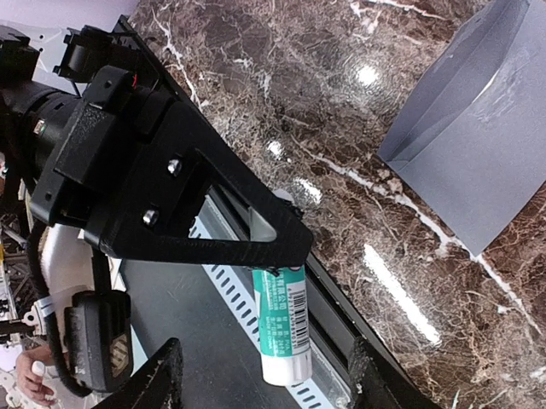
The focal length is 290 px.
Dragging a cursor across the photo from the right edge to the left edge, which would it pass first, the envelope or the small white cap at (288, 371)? the envelope
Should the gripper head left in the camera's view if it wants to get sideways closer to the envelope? no
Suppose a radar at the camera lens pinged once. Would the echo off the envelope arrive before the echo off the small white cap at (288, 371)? no
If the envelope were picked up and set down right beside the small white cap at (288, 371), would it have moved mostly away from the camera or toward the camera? toward the camera
